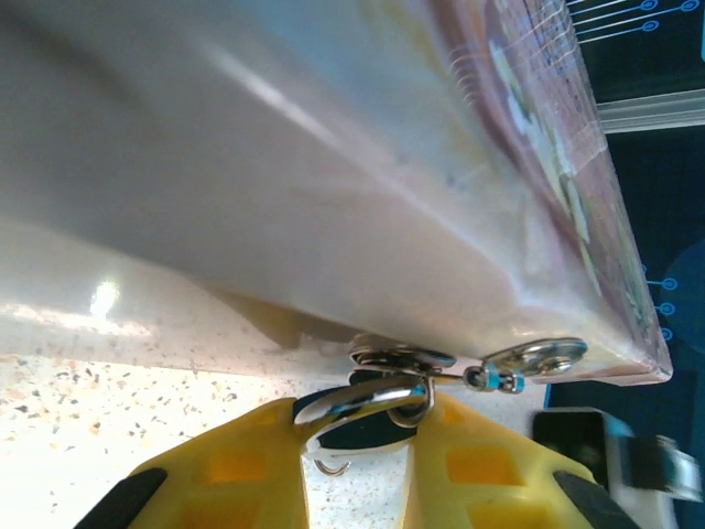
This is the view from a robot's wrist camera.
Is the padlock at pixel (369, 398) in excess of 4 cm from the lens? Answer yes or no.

Yes

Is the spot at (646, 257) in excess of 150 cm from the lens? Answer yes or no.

No

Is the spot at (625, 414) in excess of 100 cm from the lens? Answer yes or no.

No

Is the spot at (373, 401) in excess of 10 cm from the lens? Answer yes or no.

No

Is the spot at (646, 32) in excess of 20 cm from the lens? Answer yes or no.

Yes

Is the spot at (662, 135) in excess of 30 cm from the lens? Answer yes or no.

Yes

